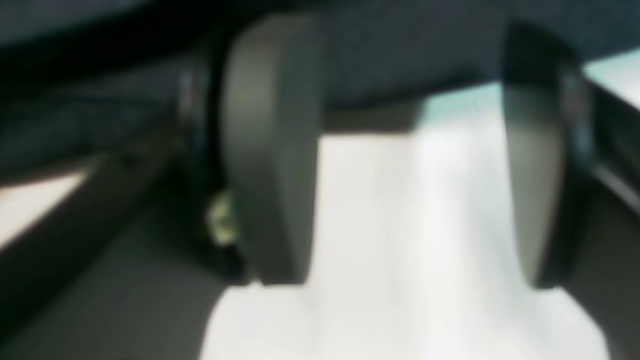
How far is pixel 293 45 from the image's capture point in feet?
0.295

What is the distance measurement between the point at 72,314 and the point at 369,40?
9.0 cm

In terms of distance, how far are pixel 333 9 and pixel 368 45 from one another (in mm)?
12

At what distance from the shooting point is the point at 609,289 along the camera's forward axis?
79 mm

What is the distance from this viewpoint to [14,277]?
0.221 feet

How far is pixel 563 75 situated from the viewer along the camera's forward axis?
3.14 inches

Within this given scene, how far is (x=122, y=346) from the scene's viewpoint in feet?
0.248

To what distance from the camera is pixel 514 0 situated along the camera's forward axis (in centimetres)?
12.4

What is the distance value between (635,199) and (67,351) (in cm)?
6.2

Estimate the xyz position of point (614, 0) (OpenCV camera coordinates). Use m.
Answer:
(0.058, -0.035, 0.115)

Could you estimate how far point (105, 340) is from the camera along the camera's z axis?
0.236 ft

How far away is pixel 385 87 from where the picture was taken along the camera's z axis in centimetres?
13.7

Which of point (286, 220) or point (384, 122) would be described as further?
point (384, 122)

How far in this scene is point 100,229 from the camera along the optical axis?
2.88 inches

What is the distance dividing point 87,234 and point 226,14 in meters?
0.090

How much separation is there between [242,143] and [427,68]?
62mm

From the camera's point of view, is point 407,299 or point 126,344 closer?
point 126,344

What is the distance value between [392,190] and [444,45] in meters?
0.037

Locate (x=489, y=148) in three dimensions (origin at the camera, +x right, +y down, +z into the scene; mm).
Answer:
(39, -7, 141)

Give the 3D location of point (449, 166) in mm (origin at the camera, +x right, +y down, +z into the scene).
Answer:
(30, -3, 144)

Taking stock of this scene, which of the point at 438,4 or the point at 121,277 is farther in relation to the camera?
the point at 438,4
